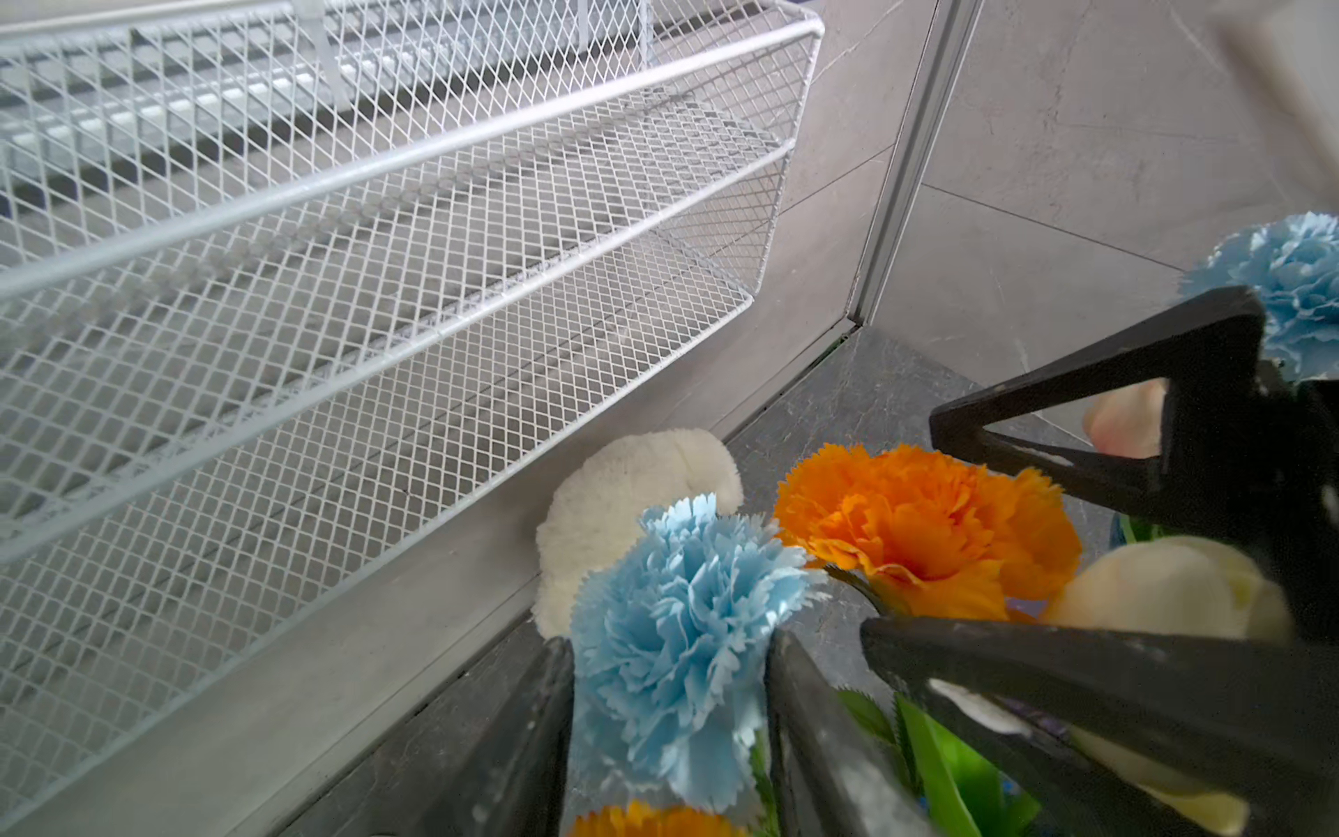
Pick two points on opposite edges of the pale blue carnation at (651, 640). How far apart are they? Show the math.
Physical size ≈ 4.2 cm
Opposite edges: (574, 608), (762, 686)
Size in pixels = √((762 − 574)² + (686 − 608)²) = 204 px
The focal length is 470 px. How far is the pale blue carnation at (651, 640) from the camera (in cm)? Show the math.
Distance = focal length × physical size ÷ size in pixels = 470 × 4.2 ÷ 204 = 9.7 cm
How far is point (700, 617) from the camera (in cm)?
9.1
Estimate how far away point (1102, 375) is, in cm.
12.7
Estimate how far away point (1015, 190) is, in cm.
52.5
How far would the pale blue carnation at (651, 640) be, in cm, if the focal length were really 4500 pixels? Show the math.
Distance = focal length × physical size ÷ size in pixels = 4500 × 4.2 ÷ 204 = 92.6 cm
